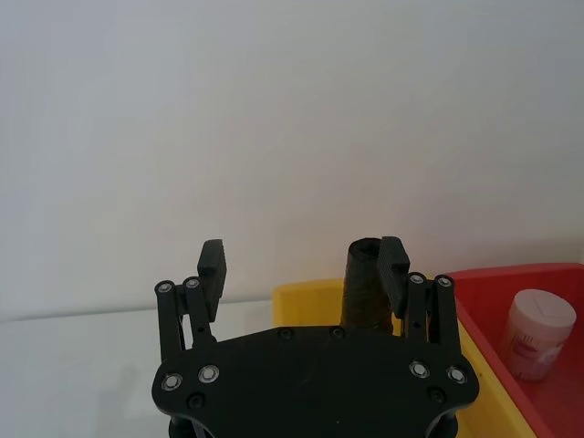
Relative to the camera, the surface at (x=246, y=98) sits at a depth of thirty-five centimetres.
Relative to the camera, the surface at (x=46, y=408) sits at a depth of thirty-seven centimetres.
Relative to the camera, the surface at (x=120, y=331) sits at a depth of forty-six centimetres.
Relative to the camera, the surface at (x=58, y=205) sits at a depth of thirty-nine centimetres.
